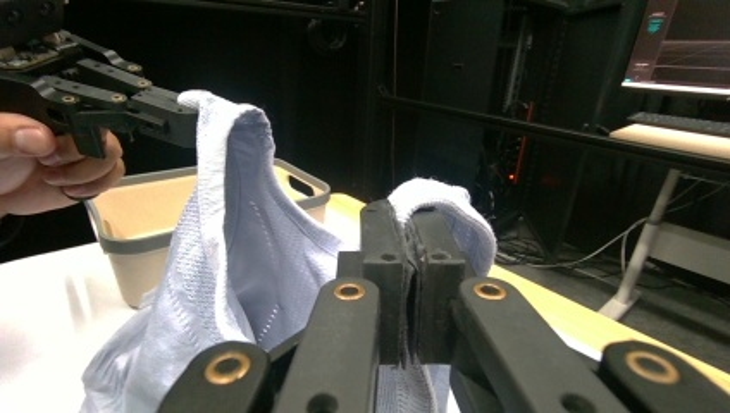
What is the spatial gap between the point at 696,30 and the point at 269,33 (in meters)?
1.37

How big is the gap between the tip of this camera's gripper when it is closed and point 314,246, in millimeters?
82

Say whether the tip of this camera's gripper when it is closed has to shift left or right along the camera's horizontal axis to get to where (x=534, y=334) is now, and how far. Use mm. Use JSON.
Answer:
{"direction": "right", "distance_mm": 18}

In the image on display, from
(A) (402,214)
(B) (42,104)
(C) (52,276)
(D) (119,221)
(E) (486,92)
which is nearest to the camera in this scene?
(A) (402,214)

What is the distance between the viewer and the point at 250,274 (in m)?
0.19

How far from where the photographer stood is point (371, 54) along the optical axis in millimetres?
1378

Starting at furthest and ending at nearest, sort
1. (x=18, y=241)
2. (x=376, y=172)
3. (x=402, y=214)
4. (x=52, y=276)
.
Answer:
(x=376, y=172), (x=18, y=241), (x=52, y=276), (x=402, y=214)

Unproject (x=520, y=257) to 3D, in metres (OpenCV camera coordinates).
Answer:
(0.776, 0.251, 1.852)

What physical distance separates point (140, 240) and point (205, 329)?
11.52 inches

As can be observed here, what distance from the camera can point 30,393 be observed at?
0.30 m

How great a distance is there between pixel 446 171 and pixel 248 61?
908 millimetres

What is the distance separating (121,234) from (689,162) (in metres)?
1.12

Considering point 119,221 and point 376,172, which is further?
point 376,172

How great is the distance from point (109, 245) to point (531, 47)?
1872 millimetres

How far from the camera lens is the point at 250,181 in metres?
0.18

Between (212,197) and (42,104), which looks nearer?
(212,197)

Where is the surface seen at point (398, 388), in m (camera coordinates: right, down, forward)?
(0.008, 0.042, 0.086)

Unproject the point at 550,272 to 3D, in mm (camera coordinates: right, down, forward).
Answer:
(869, 310, 1746)

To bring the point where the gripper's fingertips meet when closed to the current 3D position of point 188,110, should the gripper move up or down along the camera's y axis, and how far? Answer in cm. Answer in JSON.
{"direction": "up", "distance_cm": 6.0}

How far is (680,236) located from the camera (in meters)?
1.36

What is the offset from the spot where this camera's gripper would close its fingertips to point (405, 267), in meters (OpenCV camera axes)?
(0.000, 0.007, -0.030)

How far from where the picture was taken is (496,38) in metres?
1.28

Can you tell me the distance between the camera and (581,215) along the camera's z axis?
1612 millimetres

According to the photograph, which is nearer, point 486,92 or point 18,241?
point 18,241

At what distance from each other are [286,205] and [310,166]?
1357mm

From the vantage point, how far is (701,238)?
1.32 metres

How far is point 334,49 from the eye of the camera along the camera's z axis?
1.40 meters
